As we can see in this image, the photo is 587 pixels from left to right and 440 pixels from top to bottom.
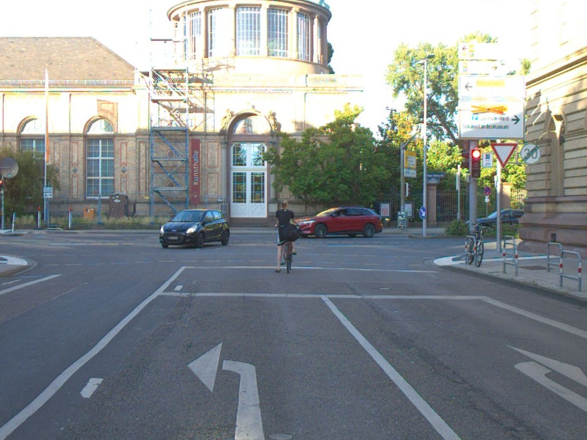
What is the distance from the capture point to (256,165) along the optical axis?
57.2m

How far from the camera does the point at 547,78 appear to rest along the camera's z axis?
25835mm

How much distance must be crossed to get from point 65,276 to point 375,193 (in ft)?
124

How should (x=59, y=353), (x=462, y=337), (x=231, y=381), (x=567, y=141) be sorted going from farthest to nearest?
(x=567, y=141)
(x=462, y=337)
(x=59, y=353)
(x=231, y=381)

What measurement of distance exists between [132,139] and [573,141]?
128 ft

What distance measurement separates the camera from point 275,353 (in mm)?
8460

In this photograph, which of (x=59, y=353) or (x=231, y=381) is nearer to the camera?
(x=231, y=381)

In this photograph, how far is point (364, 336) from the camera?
32.0 feet

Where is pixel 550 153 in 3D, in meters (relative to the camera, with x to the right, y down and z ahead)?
(8.33, -2.05, 25.67)

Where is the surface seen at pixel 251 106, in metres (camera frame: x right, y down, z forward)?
(-3.05, -7.83, 56.75)

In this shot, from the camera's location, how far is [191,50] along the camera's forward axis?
201 ft

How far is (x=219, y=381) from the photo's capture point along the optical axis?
702 centimetres

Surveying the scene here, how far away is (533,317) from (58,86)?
50723 mm

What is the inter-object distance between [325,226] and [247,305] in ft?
90.9

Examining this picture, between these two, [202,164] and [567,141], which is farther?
[202,164]

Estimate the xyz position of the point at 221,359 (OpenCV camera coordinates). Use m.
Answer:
(-0.74, 1.36, 7.99)

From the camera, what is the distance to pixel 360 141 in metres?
52.0

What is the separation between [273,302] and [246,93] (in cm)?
4474

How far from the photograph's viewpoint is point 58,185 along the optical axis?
53.7 metres

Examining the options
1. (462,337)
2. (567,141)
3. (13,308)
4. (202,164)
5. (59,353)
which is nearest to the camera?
(59,353)

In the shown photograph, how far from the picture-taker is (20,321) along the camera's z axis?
10.8 metres

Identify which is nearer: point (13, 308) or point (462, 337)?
point (462, 337)

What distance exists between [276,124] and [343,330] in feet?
154
